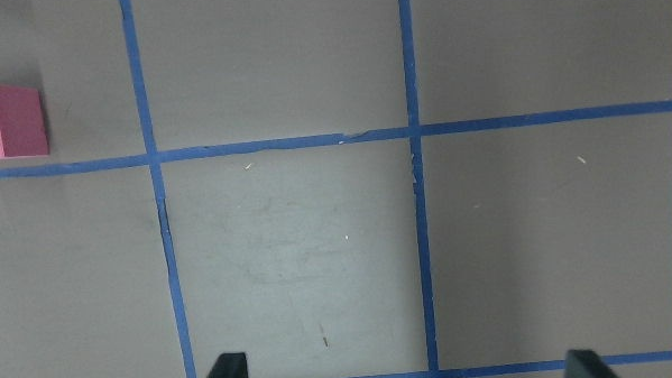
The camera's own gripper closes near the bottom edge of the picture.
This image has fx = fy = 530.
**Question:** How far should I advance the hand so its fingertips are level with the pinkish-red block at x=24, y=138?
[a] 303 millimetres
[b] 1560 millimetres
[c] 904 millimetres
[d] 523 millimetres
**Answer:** [a]

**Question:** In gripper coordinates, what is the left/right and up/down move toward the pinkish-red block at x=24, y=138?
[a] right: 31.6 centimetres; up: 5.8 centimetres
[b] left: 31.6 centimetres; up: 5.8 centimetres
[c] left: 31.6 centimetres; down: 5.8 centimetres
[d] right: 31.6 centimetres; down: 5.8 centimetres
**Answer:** [b]

